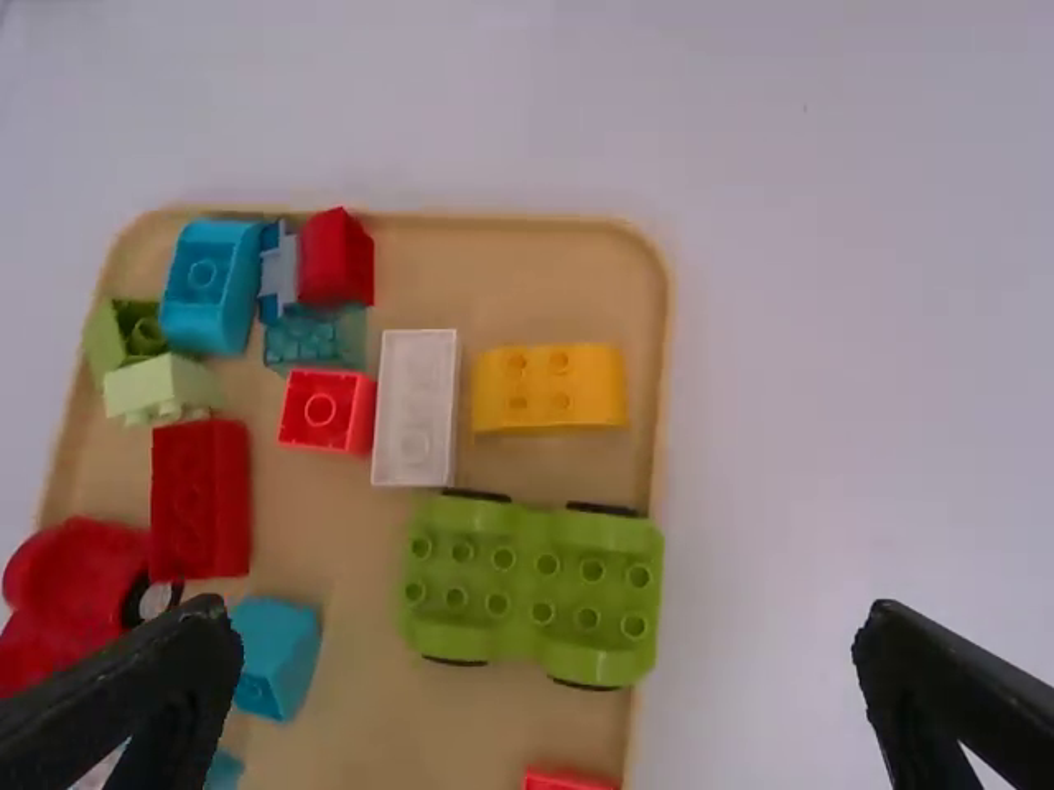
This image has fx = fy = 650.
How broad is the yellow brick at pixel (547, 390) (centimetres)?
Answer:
About 3.3cm across.
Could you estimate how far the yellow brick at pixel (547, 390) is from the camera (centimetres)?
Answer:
Looks like 24.4cm.
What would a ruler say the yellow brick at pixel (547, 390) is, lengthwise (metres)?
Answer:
Somewhere around 0.061m.
